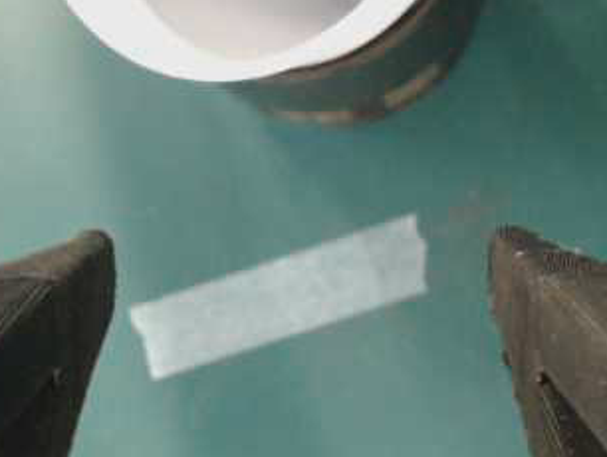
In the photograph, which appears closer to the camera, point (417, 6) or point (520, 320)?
point (520, 320)

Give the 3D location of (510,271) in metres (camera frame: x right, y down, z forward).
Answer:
(0.023, 0.005, 0.141)

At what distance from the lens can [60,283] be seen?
0.131 m

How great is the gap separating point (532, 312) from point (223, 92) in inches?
7.37

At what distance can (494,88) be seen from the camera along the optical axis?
0.297 meters

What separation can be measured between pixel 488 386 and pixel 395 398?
21mm

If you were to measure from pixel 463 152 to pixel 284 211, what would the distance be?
0.144ft

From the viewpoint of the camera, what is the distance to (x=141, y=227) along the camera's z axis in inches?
12.19

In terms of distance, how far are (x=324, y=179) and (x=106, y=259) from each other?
0.511 ft

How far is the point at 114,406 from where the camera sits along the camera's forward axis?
306 mm

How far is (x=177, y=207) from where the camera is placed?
309 millimetres

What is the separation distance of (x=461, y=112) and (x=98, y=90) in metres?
0.089

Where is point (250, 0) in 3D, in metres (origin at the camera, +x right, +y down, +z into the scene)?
(-0.011, -0.048, 0.270)

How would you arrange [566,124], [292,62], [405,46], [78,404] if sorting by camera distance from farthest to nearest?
[566,124], [405,46], [292,62], [78,404]

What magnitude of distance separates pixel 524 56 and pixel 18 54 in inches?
4.88

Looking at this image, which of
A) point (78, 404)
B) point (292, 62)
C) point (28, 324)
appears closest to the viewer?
point (28, 324)

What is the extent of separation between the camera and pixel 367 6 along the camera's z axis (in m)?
0.212

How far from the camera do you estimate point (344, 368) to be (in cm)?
29.7

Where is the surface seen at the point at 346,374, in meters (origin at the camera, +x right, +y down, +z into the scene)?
(0.010, 0.034, 0.296)

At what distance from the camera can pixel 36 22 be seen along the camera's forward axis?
1.053ft

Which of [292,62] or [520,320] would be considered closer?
[520,320]

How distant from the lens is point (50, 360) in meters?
0.130

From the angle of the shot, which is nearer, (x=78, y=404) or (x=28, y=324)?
(x=28, y=324)
